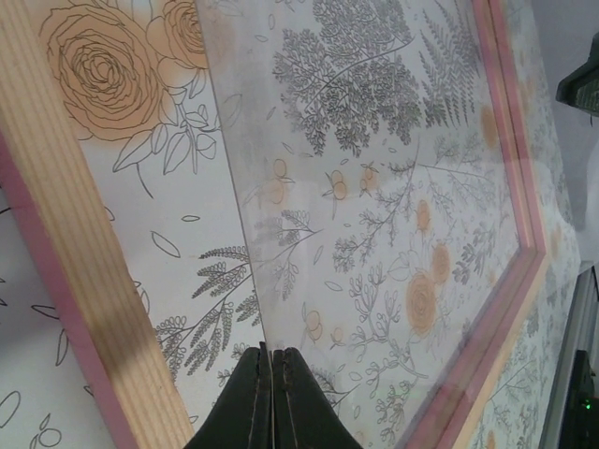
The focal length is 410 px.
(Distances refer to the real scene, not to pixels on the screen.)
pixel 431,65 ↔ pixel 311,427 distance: 30.1 centimetres
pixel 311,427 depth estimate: 5.8 centimetres
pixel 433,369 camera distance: 26.9 centimetres
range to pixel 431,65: 30.4 centimetres
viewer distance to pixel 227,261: 14.9 centimetres
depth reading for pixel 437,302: 28.0 centimetres
